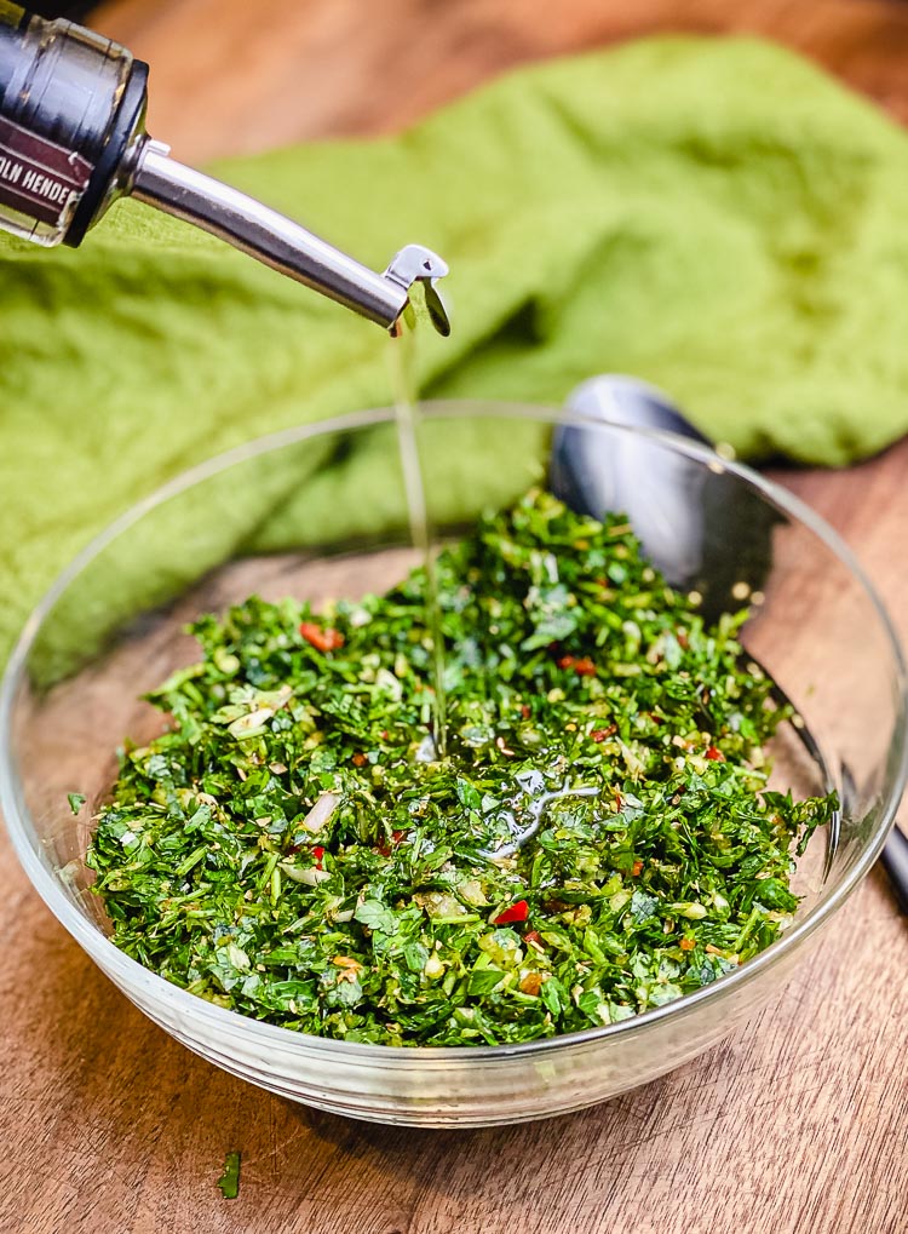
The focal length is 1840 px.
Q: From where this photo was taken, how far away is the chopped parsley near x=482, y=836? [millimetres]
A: 362 millimetres
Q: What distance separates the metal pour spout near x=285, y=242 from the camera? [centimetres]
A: 32.0 centimetres
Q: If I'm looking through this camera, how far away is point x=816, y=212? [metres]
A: 0.542 metres
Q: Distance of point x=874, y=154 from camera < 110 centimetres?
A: yes
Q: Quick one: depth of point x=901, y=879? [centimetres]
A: 38.7 centimetres
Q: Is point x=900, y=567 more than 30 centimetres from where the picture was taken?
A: yes
